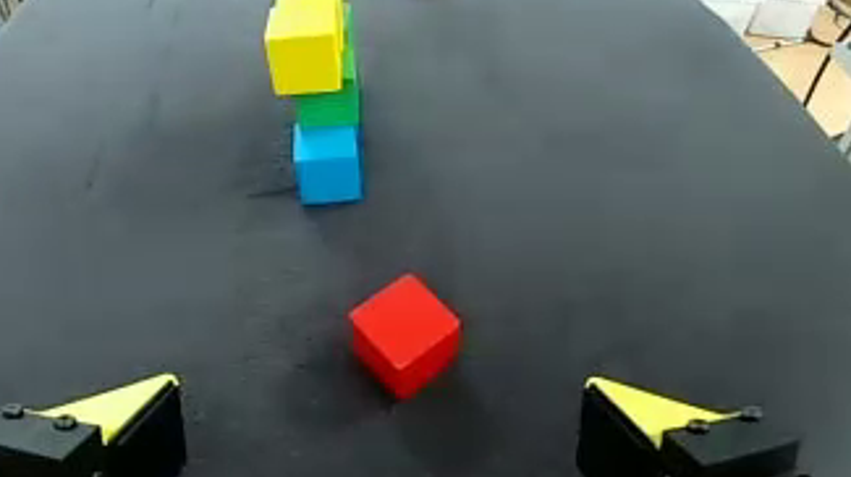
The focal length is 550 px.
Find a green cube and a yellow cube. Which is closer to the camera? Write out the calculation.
Green cube: at (315, 108), depth ≈ 26.3 cm
Yellow cube: at (305, 48), depth ≈ 22.8 cm
Depths: 22.8 < 26.3
Answer: yellow cube
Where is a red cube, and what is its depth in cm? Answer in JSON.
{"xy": [409, 331], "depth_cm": 19.4}
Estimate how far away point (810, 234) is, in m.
0.24
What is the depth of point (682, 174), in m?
0.28
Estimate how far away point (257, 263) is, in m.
0.25
